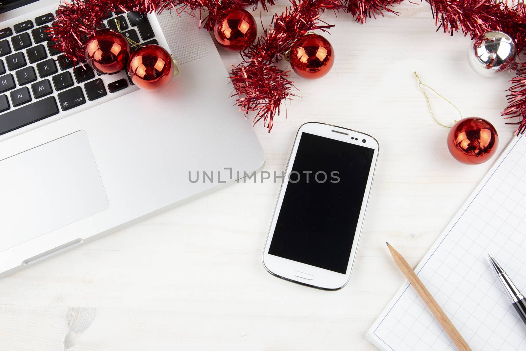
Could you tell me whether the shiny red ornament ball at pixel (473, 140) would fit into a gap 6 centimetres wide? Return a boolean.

True

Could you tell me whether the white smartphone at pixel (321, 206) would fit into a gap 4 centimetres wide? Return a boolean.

False

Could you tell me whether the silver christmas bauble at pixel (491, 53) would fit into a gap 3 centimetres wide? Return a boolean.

False

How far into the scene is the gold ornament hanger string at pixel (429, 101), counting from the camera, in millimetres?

399 millimetres

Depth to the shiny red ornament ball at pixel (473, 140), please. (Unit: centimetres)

36.8 centimetres

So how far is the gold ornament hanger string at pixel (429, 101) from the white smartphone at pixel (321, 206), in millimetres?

132 millimetres

